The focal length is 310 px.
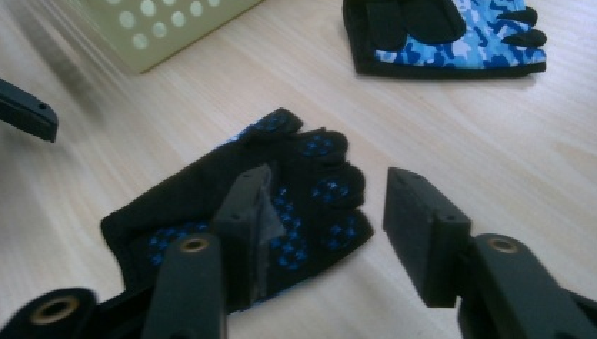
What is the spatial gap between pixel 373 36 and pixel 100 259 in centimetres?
19.8

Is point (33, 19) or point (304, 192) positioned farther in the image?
point (33, 19)

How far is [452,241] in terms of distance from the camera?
7.1cm

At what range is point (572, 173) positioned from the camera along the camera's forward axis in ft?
0.50

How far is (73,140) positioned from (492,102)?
256 millimetres

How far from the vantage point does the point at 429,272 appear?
74 millimetres

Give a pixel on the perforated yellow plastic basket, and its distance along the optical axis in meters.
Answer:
(160, 22), 0.204 meters

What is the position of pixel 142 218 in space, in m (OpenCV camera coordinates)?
(-0.075, 0.023, 0.149)

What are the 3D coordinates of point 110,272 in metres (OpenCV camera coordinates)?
(-0.091, 0.050, 0.149)

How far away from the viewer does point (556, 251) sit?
13.5 centimetres

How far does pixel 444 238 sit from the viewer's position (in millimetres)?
71

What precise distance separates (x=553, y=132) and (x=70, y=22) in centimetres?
36.2

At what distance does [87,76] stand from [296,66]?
0.15 meters

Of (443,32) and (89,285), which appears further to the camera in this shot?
(443,32)

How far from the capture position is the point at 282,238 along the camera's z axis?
14.1 cm

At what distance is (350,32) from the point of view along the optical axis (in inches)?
8.34

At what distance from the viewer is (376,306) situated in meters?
0.13

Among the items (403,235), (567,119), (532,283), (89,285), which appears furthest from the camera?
(567,119)
